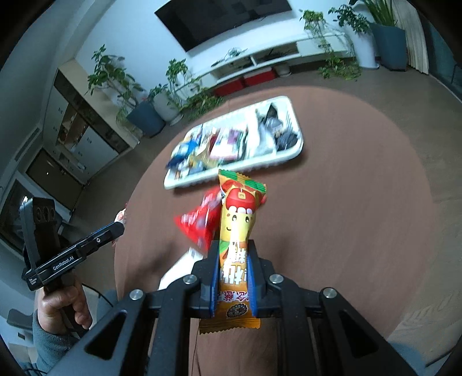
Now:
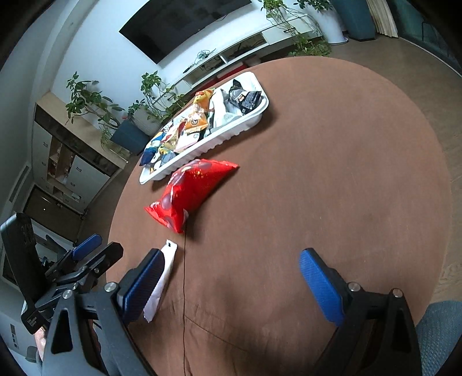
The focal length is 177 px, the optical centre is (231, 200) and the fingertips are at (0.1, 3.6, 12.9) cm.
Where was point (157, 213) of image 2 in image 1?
[189, 230]
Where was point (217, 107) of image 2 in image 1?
[251, 133]
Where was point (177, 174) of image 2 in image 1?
[212, 199]
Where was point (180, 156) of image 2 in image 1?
[211, 173]
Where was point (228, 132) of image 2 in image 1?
[259, 164]
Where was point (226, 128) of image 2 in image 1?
[258, 160]
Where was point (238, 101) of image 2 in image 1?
[274, 136]
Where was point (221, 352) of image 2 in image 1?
[230, 349]
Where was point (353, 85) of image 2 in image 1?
[378, 138]
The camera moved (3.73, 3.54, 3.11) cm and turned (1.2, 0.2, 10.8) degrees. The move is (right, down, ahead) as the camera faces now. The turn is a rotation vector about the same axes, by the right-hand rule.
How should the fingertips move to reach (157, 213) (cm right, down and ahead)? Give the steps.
In image 1: (189, 230)
Lens distortion: too large to triangulate
Depth ≈ 19.4 cm
Right of the camera ≈ -8.7 cm
Down from the camera ≈ 1.5 cm
From the fingertips = (right, down, depth) − fingertips = (-8.7, 1.5, 19.4) − (0.1, 3.6, 12.9) = (-8.8, -2.1, 6.5) cm
Would the fingertips close on that exact spot? no
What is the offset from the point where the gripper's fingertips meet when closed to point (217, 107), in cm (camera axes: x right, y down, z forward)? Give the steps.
In image 1: (251, 133)
Lens distortion: too large to triangulate
Depth ≈ 26.3 cm
Right of the camera ≈ -2.3 cm
Down from the camera ≈ -15.3 cm
From the fingertips = (right, down, depth) − fingertips = (-2.3, -15.3, 26.3) − (0.1, 3.6, 12.9) = (-2.4, -18.9, 13.4) cm
Would the fingertips close on that exact spot? no
